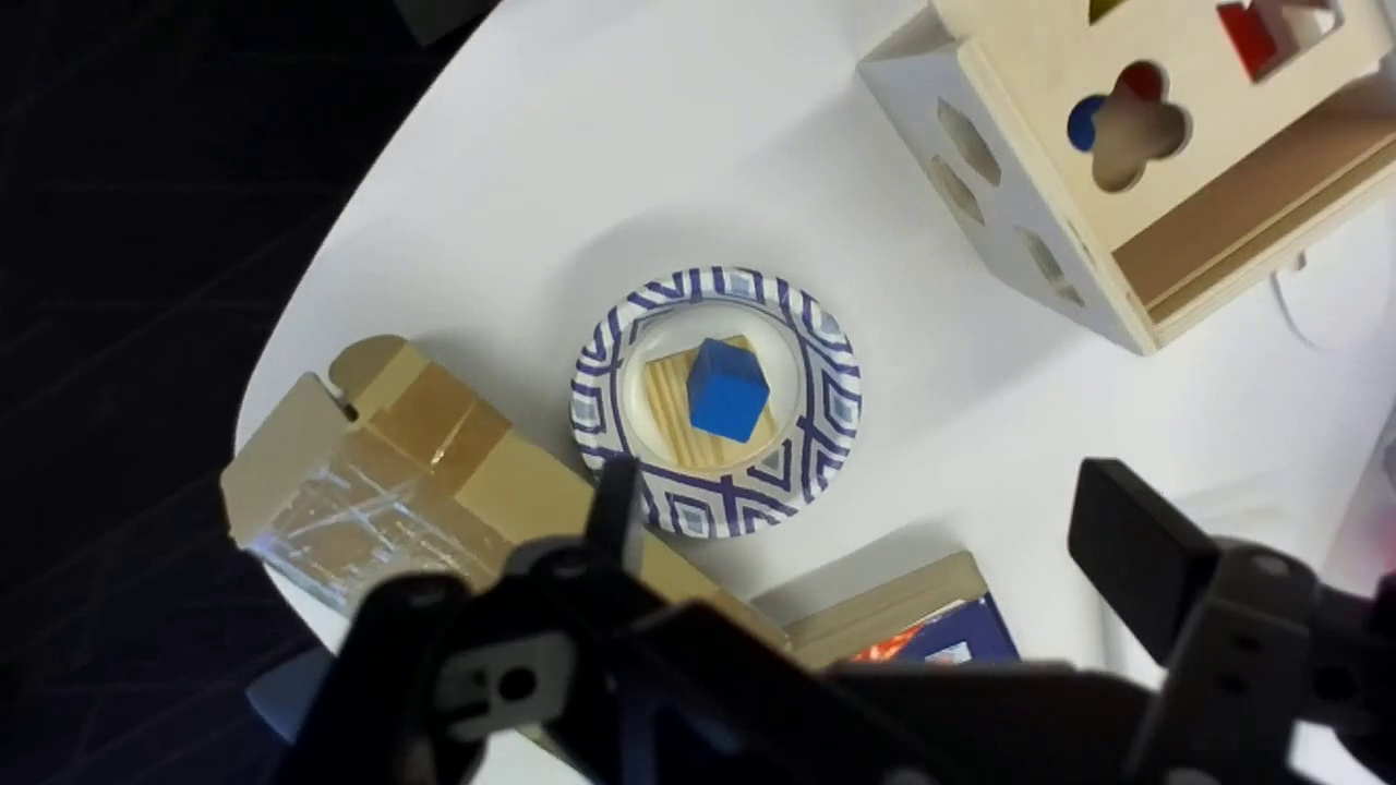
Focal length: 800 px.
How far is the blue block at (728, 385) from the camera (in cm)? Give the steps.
Real size ≈ 4.8 cm
Opposite edges: (713, 434), (741, 349)
Size in pixels = √((741 − 713)² + (434 − 349)²) = 89 px
Depth = focal length × real size ÷ size in pixels = 800 × 4.8 ÷ 89 = 43.1 cm
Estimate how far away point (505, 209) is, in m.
0.41
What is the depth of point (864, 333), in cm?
44.2
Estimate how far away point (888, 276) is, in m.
0.43
